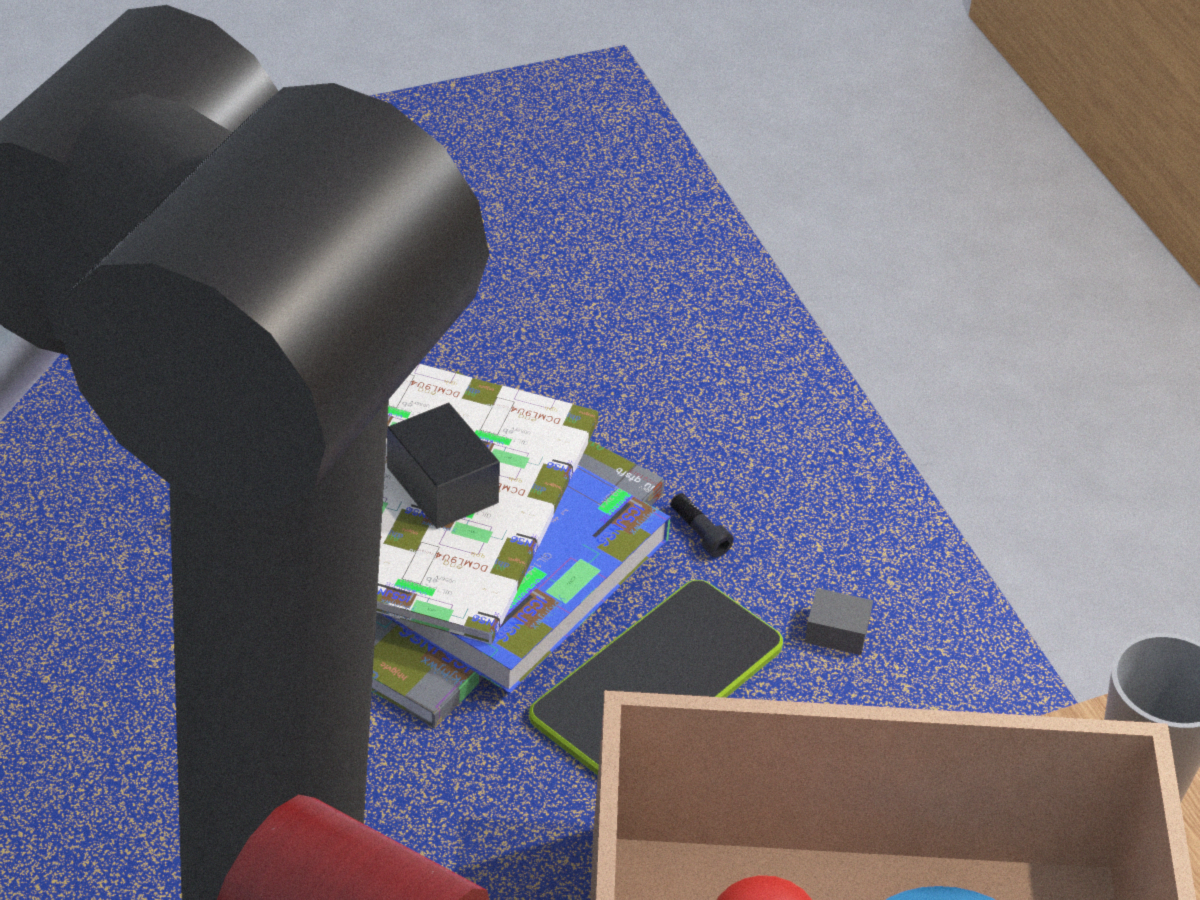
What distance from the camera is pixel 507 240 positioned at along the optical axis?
1796mm

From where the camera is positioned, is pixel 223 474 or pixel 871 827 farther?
pixel 871 827

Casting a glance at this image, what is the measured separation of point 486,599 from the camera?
1491 millimetres

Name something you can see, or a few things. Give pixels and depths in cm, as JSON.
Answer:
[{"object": "bolt", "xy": [703, 526], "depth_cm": 158.6}, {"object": "phone", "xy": [659, 660], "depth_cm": 151.4}]

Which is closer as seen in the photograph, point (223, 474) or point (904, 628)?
point (223, 474)

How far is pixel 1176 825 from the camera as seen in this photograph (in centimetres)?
130.4

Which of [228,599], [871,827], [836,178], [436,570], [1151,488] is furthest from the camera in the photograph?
[836,178]

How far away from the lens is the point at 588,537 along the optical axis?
1.545 meters

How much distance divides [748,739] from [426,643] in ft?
0.779

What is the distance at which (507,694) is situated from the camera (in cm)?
149.9

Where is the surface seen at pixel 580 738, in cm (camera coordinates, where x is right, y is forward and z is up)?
(-1.1, 146.8, -16.7)

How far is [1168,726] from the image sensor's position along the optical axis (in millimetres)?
1368

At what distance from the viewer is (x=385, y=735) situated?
1.473 m

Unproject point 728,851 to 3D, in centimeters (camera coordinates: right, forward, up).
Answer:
(7.2, 142.2, -22.5)

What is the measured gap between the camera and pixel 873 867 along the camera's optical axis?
55.89 inches

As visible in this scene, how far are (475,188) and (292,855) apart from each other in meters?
1.127

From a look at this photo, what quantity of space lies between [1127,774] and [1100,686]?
4.457ft

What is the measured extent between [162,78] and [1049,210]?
7.801 ft
